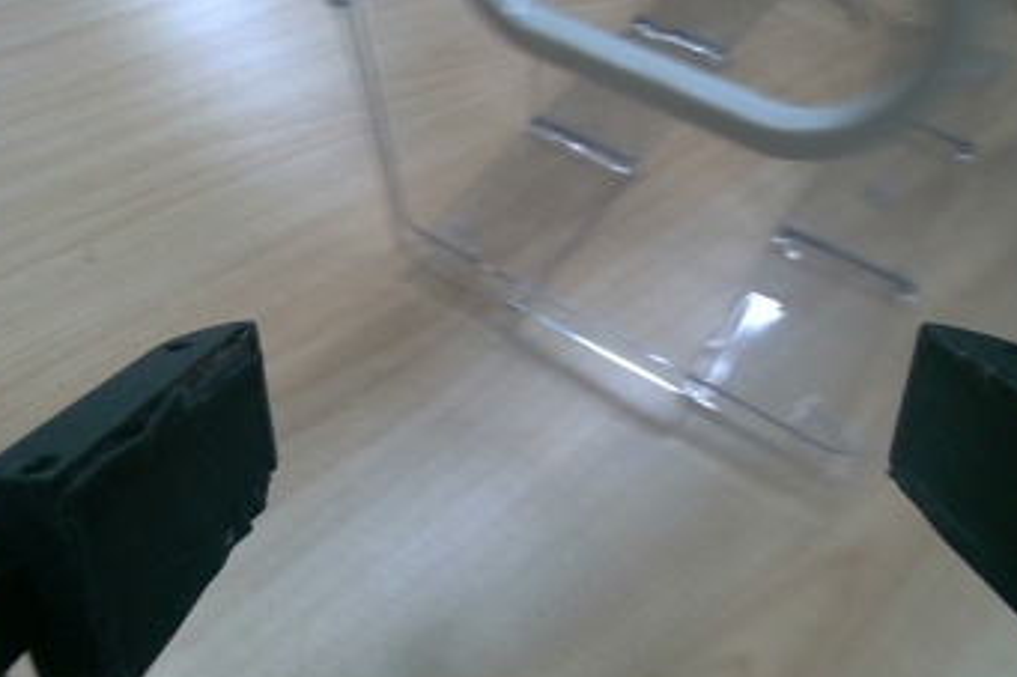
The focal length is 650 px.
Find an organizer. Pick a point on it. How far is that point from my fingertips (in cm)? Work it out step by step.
Where the fingertips would meet: at (571, 327), depth ≈ 10.8 cm
Organizer: at (702, 243), depth ≈ 21.6 cm
Forward = object depth − fingertip depth = 21.6 − 10.8 = 10.8 cm
Right of the fingertips ≈ 4.8 cm
Down from the fingertips ≈ -3.3 cm
Distance = √(forward² + right² + down²) = √(10.8² + 4.8² + (-3.3)²) = 12.3 cm
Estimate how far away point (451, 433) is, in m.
0.177
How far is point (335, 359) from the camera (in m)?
0.188
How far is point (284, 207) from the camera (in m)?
0.218
